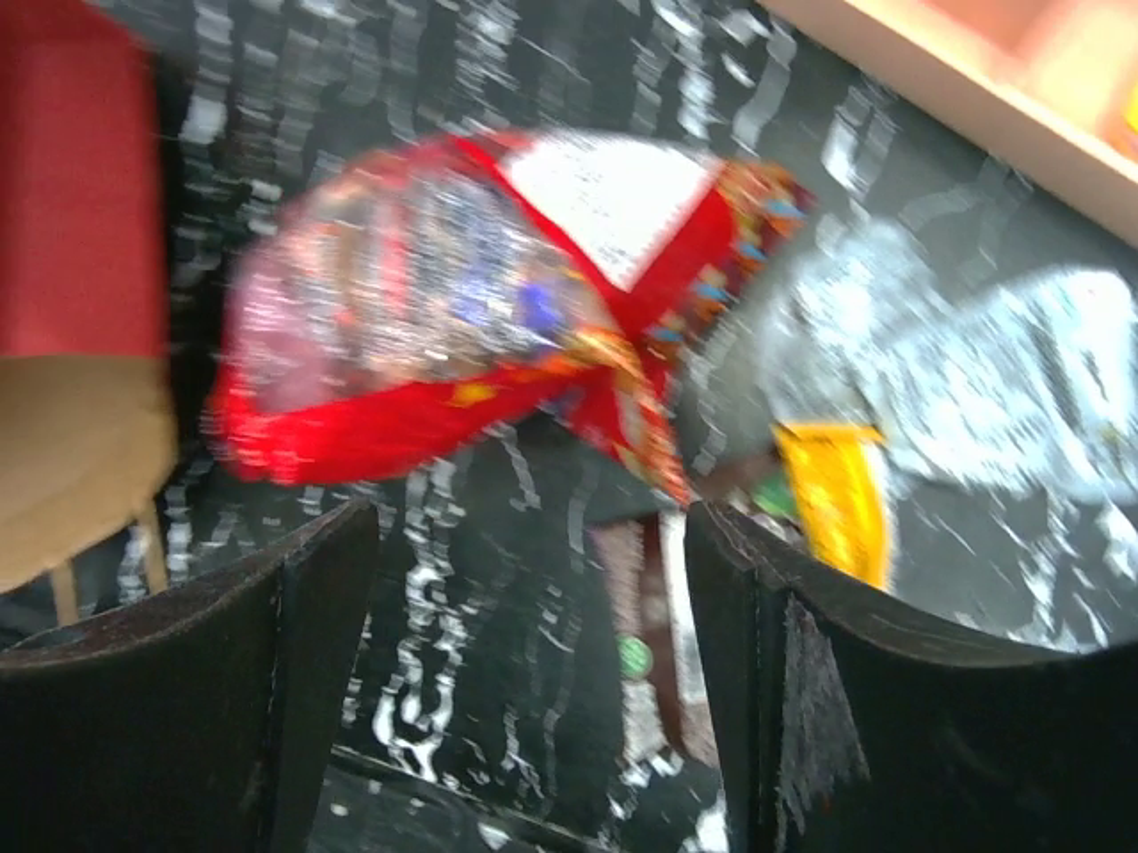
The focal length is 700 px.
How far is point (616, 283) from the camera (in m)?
0.261
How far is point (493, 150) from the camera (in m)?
0.254
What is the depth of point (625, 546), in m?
0.315
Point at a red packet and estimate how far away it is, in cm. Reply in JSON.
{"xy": [464, 320], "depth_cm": 22.7}
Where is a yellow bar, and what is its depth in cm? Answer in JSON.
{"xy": [834, 500], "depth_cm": 25.7}
